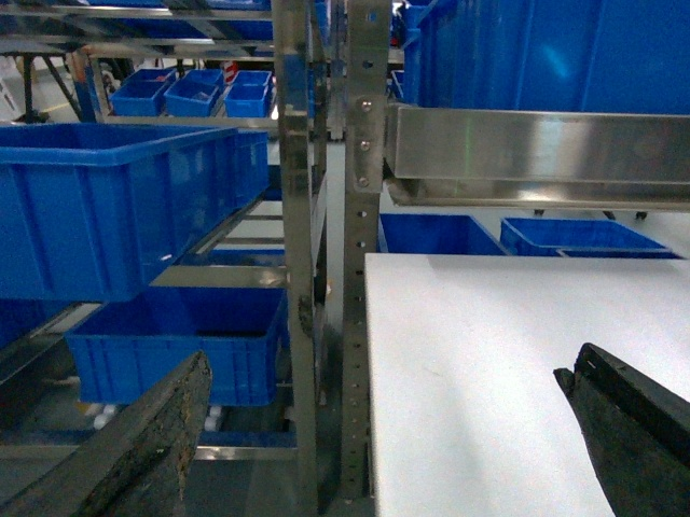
What distance separates pixel x=3, y=396 from the rack at pixel x=297, y=214?
A: 38.8 cm B: 82.6 cm C: 18.3 cm
B
Which is closer: the rack at pixel x=297, y=214, pixel x=526, y=40?
A: the rack at pixel x=297, y=214 B: pixel x=526, y=40
B
Is the distance from the camera to pixel x=147, y=419 smaller than the distance from the camera to pixel x=524, y=29?
A: Yes B: No
A
Measure how much further back the large smooth blue crate at pixel x=102, y=204 is relative to pixel x=463, y=437.
A: 13.6 cm B: 28.2 cm
A
Report the depth value at pixel x=304, y=255.
A: 64.4 cm B: 30.7 cm C: 282.8 cm D: 135.0 cm
A
Which is farther from the spot the photo was taken from, pixel x=143, y=261 or pixel x=3, y=396?
A: pixel x=143, y=261 B: pixel x=3, y=396
B
what is distance between pixel x=526, y=40 and pixel x=143, y=261
A: 23.9 cm B: 48.0 cm
B
